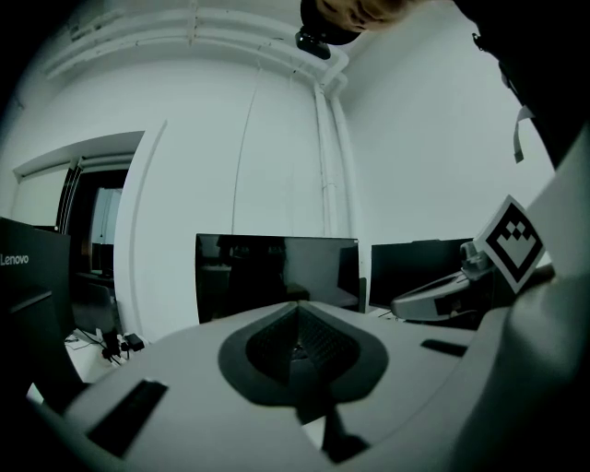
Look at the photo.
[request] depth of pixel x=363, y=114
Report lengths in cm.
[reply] 103.5 centimetres
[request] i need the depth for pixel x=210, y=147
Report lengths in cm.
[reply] 58.2 centimetres
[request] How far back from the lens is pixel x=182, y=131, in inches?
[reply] 20.2 inches
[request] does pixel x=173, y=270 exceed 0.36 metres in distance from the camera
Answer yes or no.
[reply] Yes
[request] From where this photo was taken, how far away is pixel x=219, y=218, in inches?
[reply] 22.9 inches
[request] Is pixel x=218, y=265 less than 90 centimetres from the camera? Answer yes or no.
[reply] Yes
